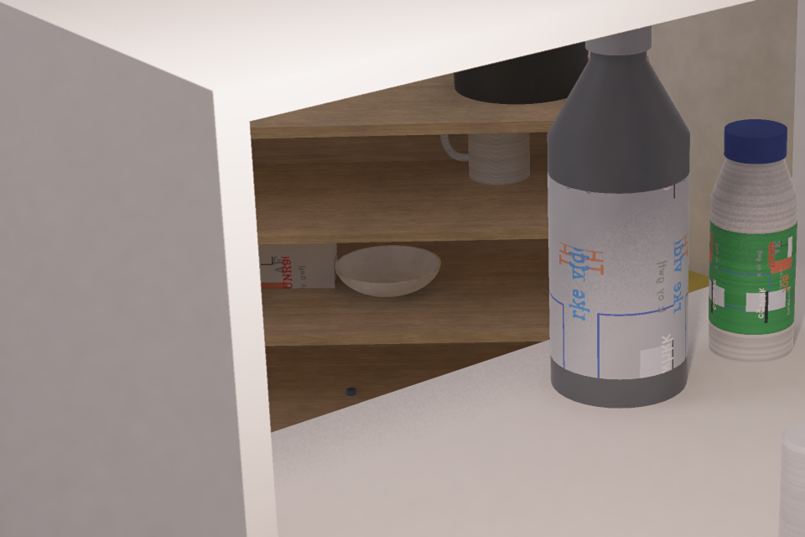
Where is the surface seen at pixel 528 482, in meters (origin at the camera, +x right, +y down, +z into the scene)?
(0.055, 0.094, 0.907)

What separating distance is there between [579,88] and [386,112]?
153.6cm

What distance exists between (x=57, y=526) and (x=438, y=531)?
7.52 inches

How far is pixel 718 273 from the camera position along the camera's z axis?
1009mm

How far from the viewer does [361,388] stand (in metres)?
2.70

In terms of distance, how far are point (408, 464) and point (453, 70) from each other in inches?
13.78

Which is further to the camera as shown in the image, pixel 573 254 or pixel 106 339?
pixel 573 254

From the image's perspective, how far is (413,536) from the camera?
0.87 metres

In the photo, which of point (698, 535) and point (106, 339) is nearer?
point (106, 339)

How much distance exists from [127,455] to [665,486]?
30.7cm

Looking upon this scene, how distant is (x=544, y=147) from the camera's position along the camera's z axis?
2702 mm

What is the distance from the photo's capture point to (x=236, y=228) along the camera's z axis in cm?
58.0

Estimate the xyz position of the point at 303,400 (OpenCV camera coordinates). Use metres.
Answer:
(-0.127, 0.171, 2.669)

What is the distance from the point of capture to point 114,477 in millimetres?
685

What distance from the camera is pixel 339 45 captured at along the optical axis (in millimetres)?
603

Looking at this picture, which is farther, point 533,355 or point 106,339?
point 533,355

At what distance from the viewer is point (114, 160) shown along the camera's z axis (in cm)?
62.5

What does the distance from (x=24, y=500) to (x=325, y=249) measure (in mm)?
1893

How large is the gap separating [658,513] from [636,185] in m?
0.15

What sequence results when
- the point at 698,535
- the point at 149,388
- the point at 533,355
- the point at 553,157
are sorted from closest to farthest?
the point at 149,388 → the point at 698,535 → the point at 553,157 → the point at 533,355

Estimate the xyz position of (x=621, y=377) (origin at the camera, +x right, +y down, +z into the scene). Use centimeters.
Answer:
(10.3, 5.1, 96.7)

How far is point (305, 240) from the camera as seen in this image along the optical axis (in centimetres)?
248.4

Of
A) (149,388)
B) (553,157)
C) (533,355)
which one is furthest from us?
(533,355)
